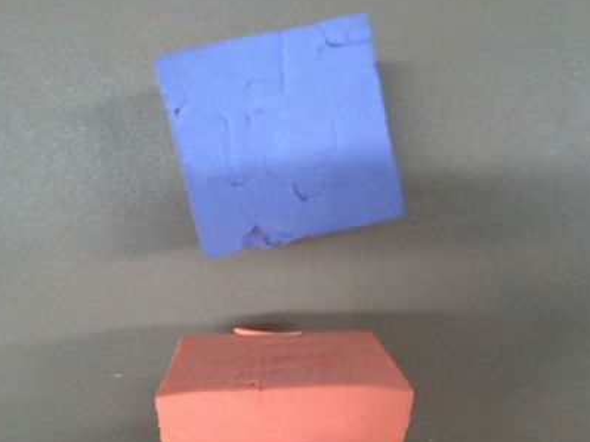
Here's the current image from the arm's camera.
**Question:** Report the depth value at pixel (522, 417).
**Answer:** 23.9 cm.

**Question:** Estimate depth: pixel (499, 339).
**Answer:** 23.6 cm.

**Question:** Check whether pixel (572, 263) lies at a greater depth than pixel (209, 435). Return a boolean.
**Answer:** True

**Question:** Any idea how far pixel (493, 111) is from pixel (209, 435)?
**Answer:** 16.8 cm.

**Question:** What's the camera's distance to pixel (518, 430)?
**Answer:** 23.9 cm.

